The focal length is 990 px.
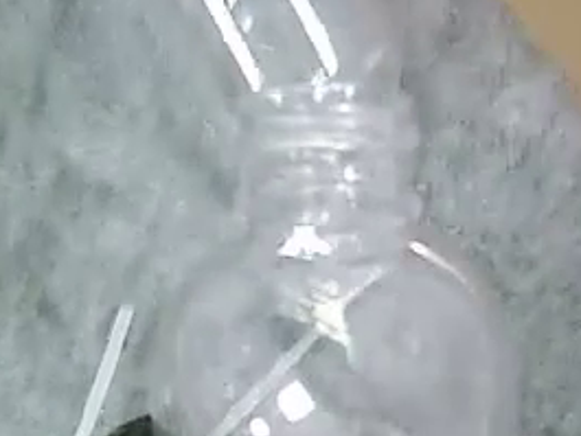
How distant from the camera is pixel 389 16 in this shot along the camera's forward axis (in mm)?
225

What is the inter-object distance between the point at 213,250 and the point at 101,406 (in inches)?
1.67

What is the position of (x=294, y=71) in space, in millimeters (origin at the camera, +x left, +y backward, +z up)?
(-1, -223, 32)

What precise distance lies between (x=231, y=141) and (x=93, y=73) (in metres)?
0.03

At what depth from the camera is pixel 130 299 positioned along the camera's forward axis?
0.22 metres

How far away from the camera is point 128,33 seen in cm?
22.1

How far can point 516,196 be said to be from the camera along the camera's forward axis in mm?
227

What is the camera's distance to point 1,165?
218 mm

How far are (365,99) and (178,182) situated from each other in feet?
0.15

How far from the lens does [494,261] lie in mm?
226

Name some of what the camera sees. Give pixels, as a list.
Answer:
- uncapped bottle (329,329)

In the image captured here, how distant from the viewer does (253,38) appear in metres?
0.22

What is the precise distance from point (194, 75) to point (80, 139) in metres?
0.03

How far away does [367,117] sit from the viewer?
0.22 m

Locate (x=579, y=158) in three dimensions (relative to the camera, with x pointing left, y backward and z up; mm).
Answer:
(-67, -228, 14)
